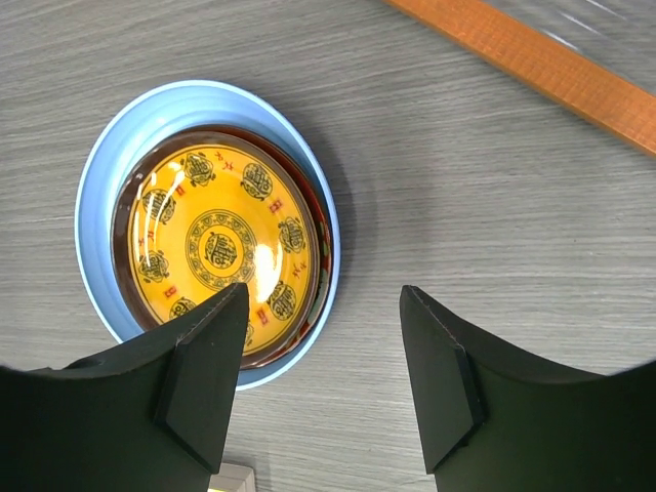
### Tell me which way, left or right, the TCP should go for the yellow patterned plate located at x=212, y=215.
Left

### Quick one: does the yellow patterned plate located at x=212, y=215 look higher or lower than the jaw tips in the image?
Higher

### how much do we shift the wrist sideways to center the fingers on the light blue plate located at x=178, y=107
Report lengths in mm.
Left by 94 millimeters

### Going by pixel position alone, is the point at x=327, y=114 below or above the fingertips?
Above

